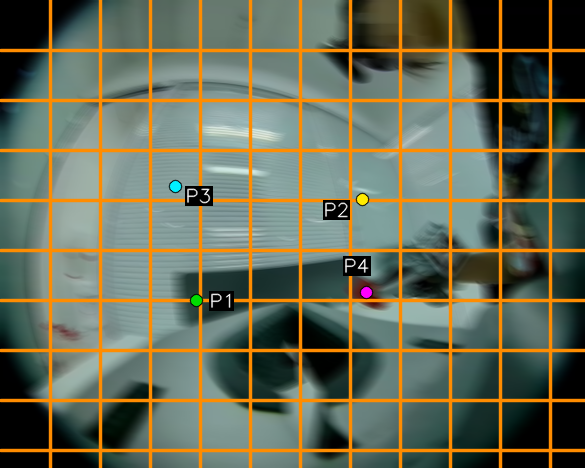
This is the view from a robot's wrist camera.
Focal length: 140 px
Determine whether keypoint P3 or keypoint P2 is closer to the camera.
Keypoint P3 is nearer.
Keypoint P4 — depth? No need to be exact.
Its depth is about 26 centimeters.
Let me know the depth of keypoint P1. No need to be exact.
38 centimeters, roughly.
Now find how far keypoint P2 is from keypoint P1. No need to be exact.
It comes to 102 centimeters.
